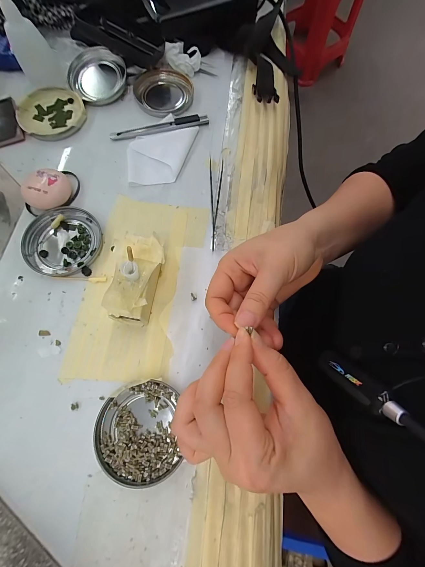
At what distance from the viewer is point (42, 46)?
1.001 ft

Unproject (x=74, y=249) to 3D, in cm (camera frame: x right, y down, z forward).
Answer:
(-14.7, -3.7, 26.4)

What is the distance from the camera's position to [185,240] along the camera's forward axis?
27.6cm

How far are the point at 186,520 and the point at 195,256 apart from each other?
0.761 feet

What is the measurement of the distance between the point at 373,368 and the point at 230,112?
13.61 inches

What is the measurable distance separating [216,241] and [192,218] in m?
0.04

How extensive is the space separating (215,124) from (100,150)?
15.3 cm

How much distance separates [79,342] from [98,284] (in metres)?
0.06

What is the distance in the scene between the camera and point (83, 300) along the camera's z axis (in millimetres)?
251

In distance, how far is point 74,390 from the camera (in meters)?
0.23

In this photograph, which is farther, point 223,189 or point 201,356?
point 223,189

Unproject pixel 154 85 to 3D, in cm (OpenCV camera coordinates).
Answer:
(-8.1, -27.8, 34.6)

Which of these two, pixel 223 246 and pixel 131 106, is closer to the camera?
pixel 223 246

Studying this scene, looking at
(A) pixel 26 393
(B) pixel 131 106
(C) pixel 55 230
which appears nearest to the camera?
(A) pixel 26 393

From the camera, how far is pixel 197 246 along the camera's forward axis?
0.897ft

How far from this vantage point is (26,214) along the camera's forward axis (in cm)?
27.3

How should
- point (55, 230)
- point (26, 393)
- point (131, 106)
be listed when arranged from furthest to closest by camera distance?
point (131, 106) → point (55, 230) → point (26, 393)

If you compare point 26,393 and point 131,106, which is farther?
point 131,106

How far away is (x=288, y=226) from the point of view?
22.3cm

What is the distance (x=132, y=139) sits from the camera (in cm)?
31.1

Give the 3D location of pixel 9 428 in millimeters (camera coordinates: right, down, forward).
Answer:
(-177, 126, 215)

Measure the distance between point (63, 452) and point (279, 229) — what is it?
0.886 ft

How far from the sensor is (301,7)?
4.794 ft
